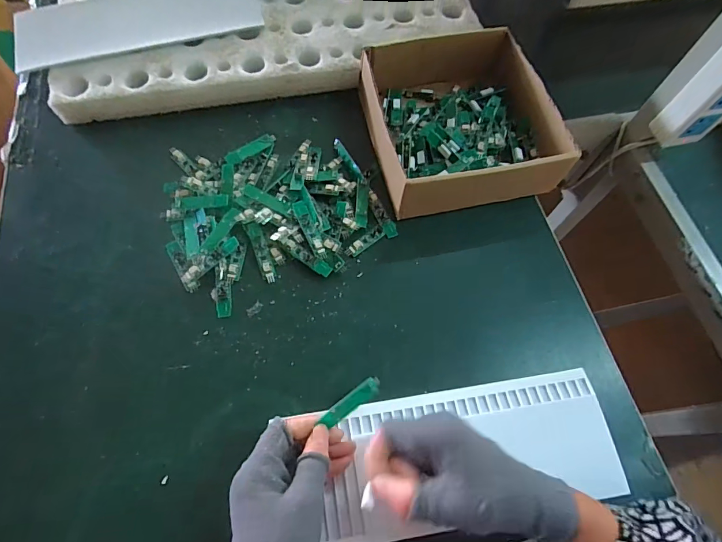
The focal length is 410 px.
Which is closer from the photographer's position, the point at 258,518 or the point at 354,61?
the point at 258,518

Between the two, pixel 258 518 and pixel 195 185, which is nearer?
pixel 258 518

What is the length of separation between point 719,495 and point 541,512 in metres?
1.178

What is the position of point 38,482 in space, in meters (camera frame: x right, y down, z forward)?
(-0.272, 0.178, 0.344)

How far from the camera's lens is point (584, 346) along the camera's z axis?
41.0cm

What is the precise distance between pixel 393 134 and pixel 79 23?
439 mm

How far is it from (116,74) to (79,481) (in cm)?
44.7

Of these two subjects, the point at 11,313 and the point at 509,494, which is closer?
the point at 509,494

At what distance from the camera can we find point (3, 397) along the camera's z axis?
373mm

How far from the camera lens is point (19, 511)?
33.6 cm

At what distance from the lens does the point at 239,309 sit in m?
0.413

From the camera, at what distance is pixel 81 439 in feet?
1.174

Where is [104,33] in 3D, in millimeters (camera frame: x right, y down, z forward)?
(-336, -310, 534)

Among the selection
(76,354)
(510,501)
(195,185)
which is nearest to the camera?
(510,501)

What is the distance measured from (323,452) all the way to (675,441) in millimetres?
1185

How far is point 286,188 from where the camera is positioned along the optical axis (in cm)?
46.2

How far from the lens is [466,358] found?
1.328 ft

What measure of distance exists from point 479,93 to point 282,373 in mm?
416

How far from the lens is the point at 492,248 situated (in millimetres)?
455

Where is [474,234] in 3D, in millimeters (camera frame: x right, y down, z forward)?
(129, -42, 464)

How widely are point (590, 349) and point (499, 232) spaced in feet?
0.498

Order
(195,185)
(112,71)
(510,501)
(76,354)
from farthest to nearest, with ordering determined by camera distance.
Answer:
(112,71) → (195,185) → (76,354) → (510,501)

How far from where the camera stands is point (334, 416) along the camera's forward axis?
344 mm
